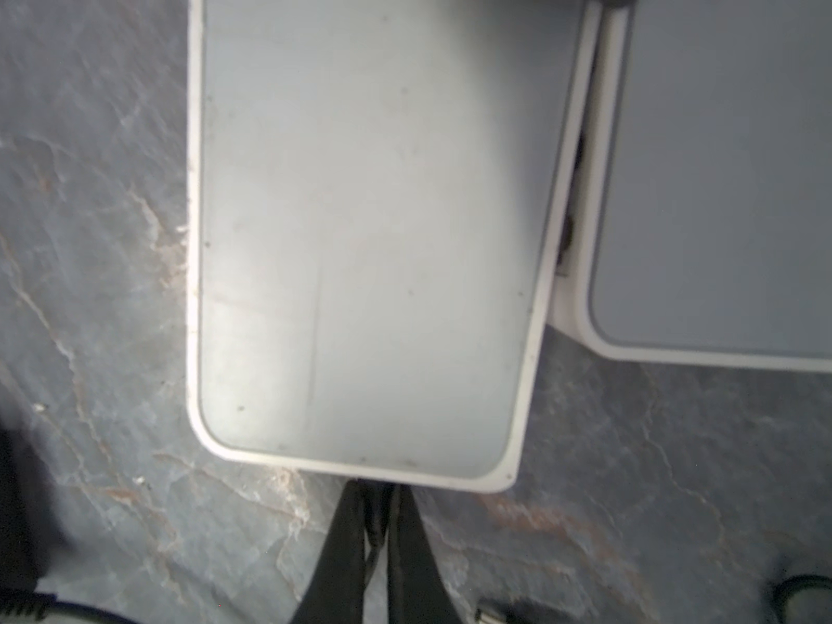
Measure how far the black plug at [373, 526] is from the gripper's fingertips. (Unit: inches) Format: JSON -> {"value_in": 0.8}
